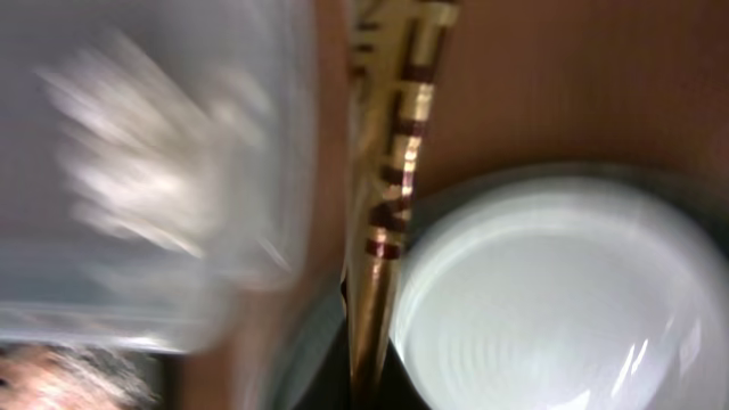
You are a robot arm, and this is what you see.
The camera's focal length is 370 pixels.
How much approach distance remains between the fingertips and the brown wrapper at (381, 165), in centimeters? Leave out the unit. 14.0
